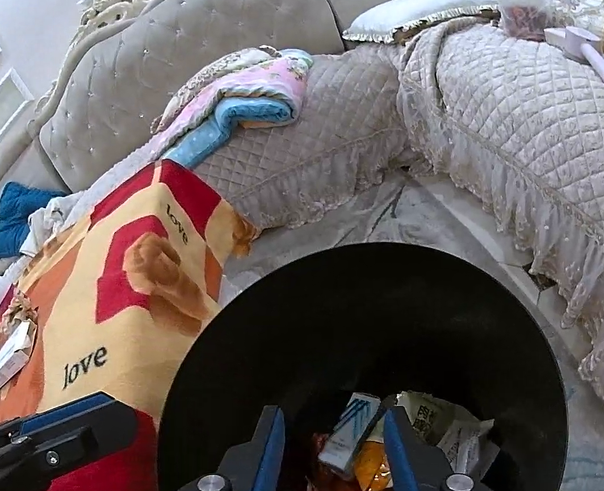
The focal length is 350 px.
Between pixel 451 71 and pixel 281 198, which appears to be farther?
pixel 281 198

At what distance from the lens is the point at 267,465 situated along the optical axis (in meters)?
0.080

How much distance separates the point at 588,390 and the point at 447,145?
0.663m

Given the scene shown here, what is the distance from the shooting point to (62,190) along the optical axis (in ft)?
5.130

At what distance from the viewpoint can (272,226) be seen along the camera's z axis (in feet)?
3.646

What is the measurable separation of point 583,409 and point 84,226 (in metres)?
0.894

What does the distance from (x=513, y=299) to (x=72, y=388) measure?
28.2cm

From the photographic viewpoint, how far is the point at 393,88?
3.097 ft

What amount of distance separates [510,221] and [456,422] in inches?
22.48

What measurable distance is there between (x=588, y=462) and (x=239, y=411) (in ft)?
1.855

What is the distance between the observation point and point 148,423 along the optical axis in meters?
0.181

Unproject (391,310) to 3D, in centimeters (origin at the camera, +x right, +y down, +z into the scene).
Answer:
(5.8, 4.0, 21.7)

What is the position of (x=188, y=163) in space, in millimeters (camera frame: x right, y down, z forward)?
(-320, -244, 952)

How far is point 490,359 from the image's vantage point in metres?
0.180

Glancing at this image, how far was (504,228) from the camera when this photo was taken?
2.255 ft

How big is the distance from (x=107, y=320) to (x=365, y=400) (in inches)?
9.03

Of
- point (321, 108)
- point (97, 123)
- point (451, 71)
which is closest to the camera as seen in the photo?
point (451, 71)

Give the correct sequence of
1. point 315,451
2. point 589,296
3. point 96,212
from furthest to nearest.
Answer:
1. point 96,212
2. point 589,296
3. point 315,451

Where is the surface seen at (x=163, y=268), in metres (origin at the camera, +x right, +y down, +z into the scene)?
(-0.129, 0.016, 0.309)

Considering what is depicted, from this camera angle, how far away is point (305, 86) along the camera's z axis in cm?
94.1

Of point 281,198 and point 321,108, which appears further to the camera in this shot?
point 281,198

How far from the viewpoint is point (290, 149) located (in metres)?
0.997
